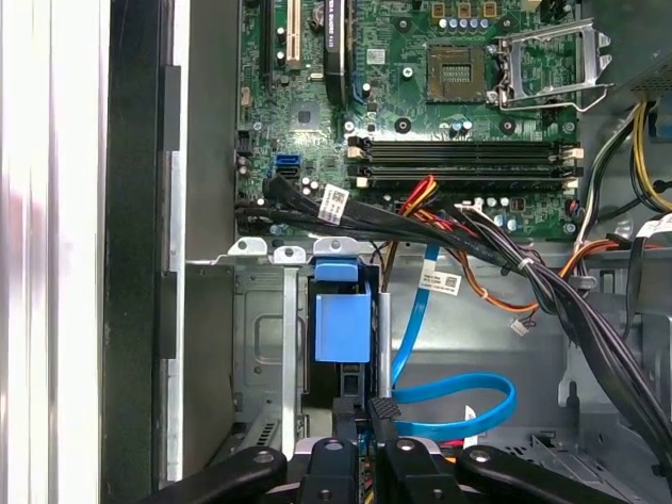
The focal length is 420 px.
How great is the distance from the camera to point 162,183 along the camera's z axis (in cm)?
15.3

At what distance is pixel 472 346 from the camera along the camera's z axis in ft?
1.034

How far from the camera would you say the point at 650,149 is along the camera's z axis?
309mm

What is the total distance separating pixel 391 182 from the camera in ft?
0.952

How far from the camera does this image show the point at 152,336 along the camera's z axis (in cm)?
14.8

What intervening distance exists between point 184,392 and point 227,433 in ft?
0.501

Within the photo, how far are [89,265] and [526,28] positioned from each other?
37.4cm

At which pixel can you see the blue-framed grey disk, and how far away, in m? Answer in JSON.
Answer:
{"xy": [343, 320], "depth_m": 0.163}

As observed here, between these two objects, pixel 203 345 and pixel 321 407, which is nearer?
pixel 321 407

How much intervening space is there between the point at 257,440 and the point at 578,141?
30.0cm

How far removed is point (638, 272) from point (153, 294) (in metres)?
0.240

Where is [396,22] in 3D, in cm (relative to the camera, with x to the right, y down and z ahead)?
(4.4, -16.8, 30.9)

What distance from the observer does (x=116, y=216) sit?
0.488 ft

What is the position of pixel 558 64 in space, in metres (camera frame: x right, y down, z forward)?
(0.160, -0.135, 0.303)

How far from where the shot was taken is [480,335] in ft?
1.033

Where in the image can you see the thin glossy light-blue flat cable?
(442, 431)

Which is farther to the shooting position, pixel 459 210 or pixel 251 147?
pixel 251 147

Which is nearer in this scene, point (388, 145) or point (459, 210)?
point (459, 210)

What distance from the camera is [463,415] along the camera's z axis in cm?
31.5
